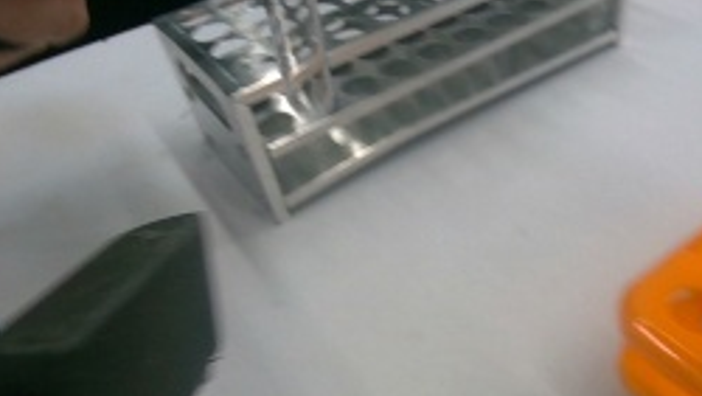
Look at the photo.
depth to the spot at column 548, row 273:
9.8 in
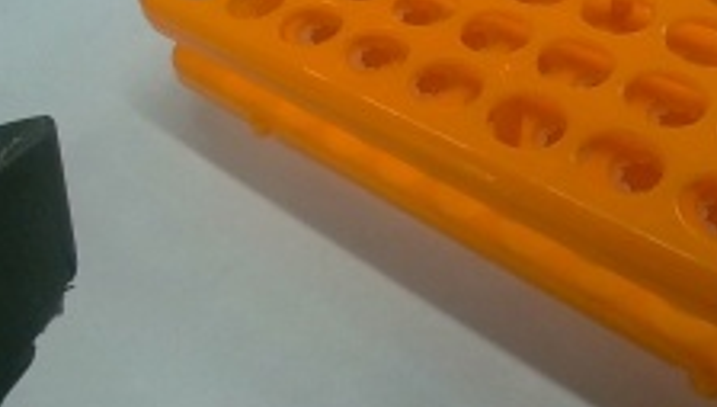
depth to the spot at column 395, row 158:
6.8 in
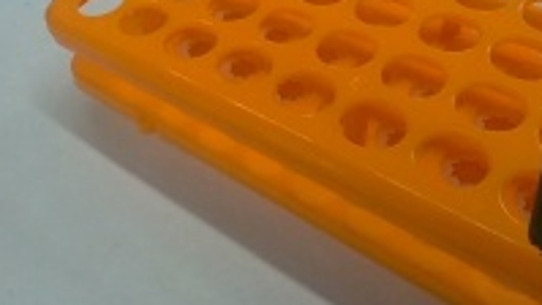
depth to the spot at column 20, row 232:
8.1 in
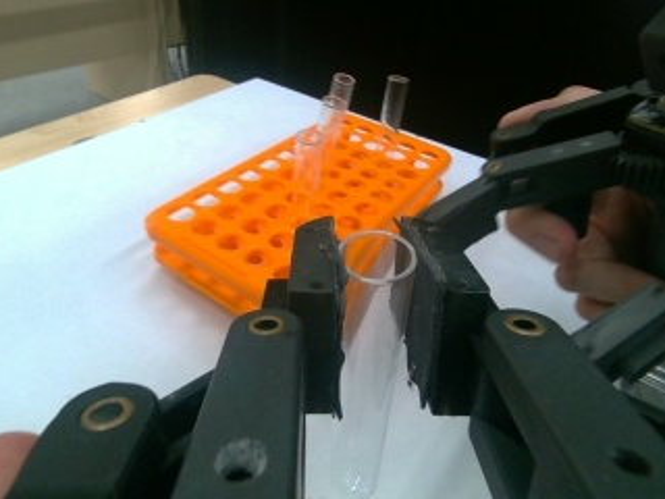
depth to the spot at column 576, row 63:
35.6 in
